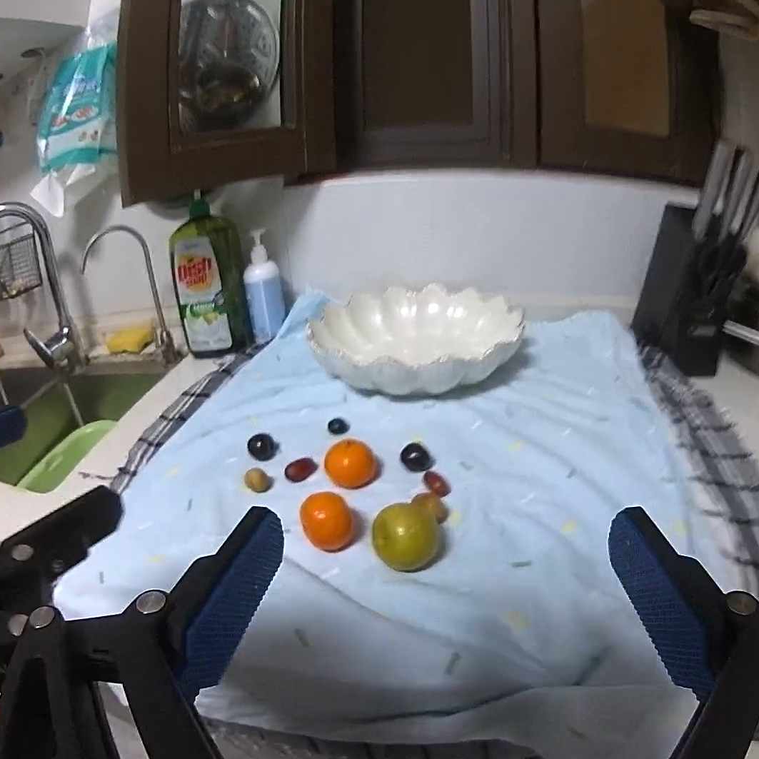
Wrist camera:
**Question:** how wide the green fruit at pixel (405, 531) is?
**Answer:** Around 4.9 cm

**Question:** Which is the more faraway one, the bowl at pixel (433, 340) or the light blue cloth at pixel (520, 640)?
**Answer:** The bowl

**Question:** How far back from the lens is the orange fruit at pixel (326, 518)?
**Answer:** Around 30.0 cm

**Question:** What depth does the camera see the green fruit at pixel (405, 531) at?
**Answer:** Around 28.4 cm

